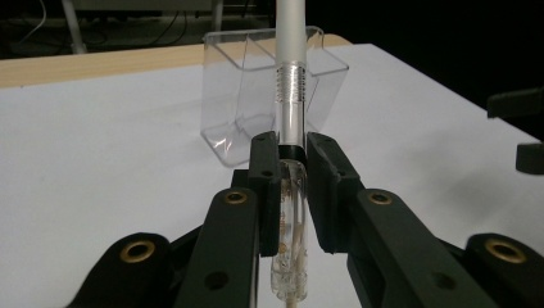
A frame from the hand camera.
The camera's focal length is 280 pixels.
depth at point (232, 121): 0.233 m
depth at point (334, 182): 0.080 m
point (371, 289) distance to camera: 0.067 m
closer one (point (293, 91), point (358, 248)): point (358, 248)
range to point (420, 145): 0.358 m
